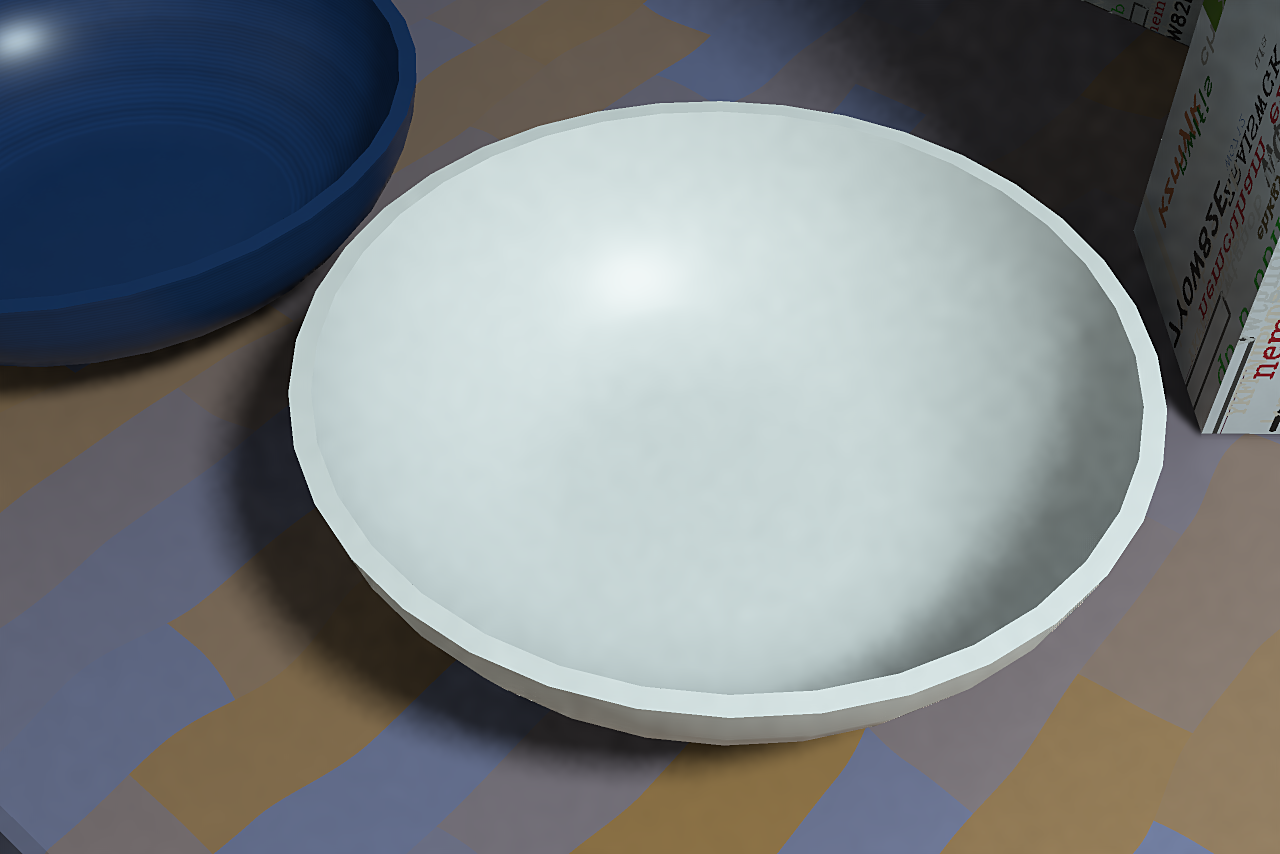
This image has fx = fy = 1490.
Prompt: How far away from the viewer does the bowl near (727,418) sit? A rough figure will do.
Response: 0.24 meters

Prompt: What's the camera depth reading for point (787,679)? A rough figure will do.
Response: 0.20 meters

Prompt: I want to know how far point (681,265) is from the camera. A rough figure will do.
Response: 0.25 meters

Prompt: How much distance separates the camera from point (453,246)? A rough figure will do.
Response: 0.24 meters

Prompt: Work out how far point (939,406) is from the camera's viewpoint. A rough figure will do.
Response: 0.24 meters

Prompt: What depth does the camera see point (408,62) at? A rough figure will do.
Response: 0.26 meters

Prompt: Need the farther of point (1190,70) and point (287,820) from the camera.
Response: point (1190,70)

